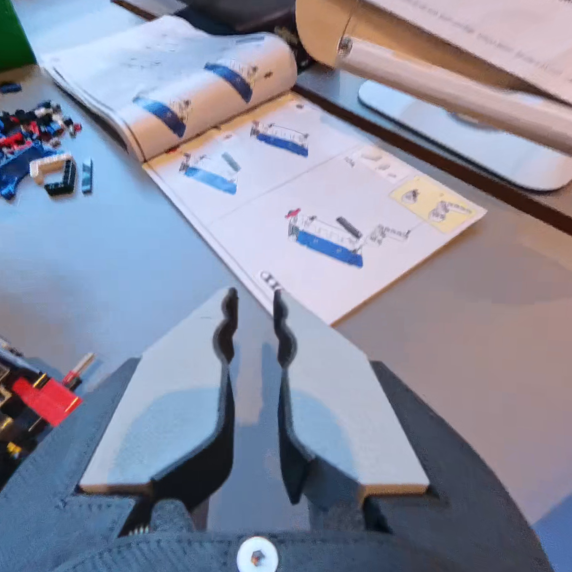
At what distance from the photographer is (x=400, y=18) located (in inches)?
11.70

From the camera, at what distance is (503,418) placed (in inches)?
8.07

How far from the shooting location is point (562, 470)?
0.622 ft

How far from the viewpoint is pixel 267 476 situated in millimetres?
178

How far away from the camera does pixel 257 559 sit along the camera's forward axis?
47mm

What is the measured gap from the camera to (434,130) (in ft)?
1.220

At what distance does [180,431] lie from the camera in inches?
2.70

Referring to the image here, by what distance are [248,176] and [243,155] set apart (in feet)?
0.100

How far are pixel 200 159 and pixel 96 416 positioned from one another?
30.6 cm

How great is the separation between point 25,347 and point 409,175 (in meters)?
0.340

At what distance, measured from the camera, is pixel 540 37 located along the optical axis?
25.7 centimetres

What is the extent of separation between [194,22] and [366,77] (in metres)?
0.339

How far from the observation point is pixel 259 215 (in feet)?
0.974

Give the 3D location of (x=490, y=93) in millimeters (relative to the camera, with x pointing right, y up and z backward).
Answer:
(135, 126, -262)

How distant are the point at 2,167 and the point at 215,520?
35.4cm

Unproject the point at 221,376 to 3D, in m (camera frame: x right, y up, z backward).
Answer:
(-0.017, -0.024, -0.086)

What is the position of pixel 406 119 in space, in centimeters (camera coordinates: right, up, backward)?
(11.8, 16.3, -38.2)

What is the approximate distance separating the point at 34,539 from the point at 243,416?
0.513 feet
